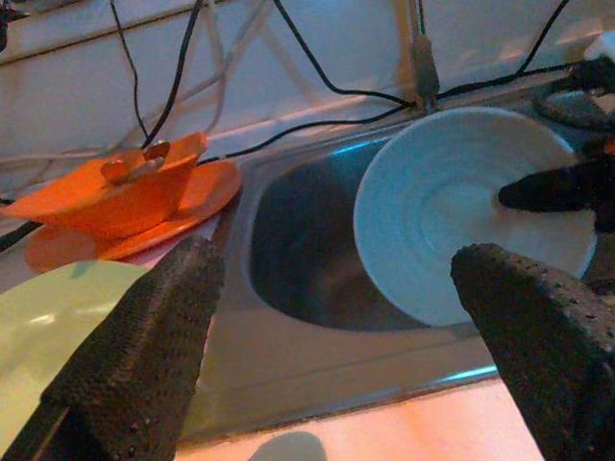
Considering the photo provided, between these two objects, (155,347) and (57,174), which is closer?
(155,347)

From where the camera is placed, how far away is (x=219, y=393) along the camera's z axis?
0.182 meters

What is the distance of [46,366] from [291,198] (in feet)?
1.032

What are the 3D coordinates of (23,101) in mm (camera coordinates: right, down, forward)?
(-404, -185, 542)

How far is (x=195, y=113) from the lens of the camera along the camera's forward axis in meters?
0.575

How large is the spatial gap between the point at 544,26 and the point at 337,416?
633 millimetres

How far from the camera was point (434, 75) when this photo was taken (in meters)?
0.497

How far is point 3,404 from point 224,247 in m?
0.171

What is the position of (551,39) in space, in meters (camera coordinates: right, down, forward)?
(0.355, -0.280, 0.555)

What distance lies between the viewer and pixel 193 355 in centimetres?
8.2

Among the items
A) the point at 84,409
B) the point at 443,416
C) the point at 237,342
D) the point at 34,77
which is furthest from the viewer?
the point at 34,77

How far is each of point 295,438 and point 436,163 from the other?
20.1 centimetres

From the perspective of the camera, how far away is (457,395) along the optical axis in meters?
0.150

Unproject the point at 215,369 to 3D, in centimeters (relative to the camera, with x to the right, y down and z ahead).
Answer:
(-4.7, 7.1, 19.6)

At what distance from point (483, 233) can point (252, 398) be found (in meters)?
0.199

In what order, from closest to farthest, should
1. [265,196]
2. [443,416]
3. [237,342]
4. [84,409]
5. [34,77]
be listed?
[84,409] → [443,416] → [237,342] → [265,196] → [34,77]

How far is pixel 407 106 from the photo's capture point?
1.840 feet

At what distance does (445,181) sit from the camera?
10.92 inches

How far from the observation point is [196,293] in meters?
0.084

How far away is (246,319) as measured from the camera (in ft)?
0.750

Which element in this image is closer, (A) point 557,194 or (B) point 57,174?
(A) point 557,194

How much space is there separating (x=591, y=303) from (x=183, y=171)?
1.169 feet
